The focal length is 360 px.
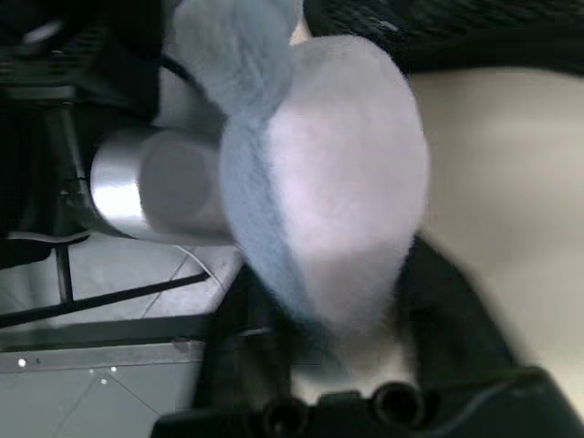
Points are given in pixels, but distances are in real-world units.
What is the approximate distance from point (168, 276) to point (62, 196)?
718 mm

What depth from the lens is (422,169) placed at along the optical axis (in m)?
0.066

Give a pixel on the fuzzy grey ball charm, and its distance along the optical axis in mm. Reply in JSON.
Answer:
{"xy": [319, 182], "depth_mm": 56}

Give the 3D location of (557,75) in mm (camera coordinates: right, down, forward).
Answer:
(110, -59, 145)

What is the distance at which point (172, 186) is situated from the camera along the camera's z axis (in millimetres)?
261

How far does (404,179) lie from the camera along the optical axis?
6.3 centimetres

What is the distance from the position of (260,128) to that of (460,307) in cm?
4.5

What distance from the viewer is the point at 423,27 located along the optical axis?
0.137 m

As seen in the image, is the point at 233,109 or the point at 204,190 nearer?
the point at 233,109

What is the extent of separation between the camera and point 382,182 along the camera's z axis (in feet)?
0.199

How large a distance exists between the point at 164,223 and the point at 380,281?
0.224m

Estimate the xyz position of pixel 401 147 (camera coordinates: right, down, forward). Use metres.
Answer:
(0.020, -0.012, 0.063)

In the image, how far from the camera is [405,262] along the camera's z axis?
2.65 inches

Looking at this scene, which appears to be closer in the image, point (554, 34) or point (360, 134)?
point (360, 134)

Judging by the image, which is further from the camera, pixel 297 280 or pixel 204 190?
pixel 204 190

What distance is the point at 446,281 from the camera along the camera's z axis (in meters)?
0.064

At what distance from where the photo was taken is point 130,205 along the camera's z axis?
24.4 cm
